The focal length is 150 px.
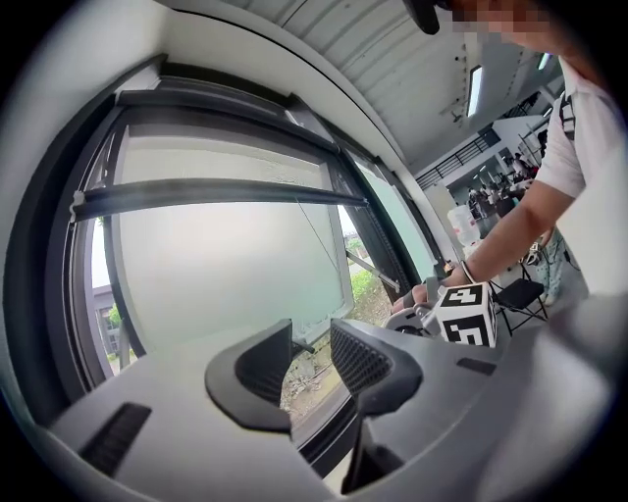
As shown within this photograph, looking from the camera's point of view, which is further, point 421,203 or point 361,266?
point 421,203

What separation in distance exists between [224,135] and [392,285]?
2.757ft

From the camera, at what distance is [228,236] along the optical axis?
0.391 m

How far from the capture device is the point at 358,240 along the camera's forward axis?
27.32 inches

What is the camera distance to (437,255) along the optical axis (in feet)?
6.078

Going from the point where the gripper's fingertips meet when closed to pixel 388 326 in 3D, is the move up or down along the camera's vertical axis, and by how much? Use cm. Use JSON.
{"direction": "down", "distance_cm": 7.7}

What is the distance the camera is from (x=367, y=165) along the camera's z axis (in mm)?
1847

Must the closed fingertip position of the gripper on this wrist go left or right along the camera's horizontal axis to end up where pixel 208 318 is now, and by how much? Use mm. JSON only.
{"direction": "left", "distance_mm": 284}

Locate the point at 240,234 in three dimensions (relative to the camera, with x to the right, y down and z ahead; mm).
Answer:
(-215, -44, 419)

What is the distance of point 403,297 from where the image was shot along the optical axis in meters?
0.245

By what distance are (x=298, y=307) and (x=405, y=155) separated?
4044 millimetres

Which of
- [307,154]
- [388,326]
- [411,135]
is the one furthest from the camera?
[411,135]

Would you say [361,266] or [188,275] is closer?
[188,275]

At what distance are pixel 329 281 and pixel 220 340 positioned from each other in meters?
0.489

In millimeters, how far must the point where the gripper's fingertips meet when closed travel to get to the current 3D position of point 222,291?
365

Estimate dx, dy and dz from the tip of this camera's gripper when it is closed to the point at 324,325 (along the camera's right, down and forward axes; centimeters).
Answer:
(4.3, 27.5, 48.9)

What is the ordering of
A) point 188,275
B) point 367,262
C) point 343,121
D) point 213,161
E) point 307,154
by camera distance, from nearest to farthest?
point 188,275
point 213,161
point 307,154
point 367,262
point 343,121

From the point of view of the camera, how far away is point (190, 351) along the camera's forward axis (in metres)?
0.275

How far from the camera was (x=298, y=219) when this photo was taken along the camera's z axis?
1.928 feet

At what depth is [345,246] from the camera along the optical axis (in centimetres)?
71.9

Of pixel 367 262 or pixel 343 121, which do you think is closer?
pixel 367 262

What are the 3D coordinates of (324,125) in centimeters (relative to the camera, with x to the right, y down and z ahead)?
(6.9, -72.6, 72.1)

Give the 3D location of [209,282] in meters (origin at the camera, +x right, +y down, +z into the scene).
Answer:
(-0.273, 0.089, 0.342)

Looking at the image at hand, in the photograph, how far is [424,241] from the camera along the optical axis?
1.793 metres

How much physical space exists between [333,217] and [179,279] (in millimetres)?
654

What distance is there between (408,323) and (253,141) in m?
0.637

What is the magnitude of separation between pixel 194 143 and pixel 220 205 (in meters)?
0.216
